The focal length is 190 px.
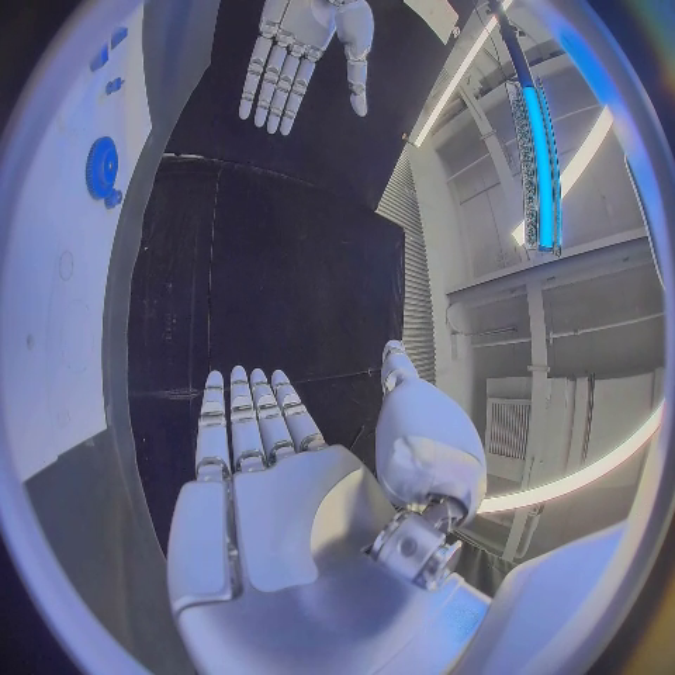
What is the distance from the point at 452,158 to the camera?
177.1cm

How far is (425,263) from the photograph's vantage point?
1.590 meters

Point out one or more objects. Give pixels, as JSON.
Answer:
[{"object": "gear", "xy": [101, 169]}]

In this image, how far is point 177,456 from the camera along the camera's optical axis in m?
0.603

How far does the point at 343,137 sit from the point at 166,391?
1.243 meters

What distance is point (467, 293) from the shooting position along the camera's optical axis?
1642 millimetres

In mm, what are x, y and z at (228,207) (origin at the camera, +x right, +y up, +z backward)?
(-465, 473, -712)

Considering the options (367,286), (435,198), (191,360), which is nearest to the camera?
(191,360)

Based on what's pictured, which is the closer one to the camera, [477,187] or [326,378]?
[326,378]

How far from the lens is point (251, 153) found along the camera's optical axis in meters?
0.697

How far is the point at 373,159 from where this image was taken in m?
0.847

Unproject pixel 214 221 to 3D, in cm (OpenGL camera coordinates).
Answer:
(-51.6, 41.1, -68.7)

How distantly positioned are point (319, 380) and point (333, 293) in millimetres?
362

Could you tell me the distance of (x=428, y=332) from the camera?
5.078 ft

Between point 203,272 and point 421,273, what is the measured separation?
5.319 feet

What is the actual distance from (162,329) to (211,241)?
37.0 cm

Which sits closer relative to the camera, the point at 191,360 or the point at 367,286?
the point at 191,360

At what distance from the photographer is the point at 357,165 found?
2.815 ft
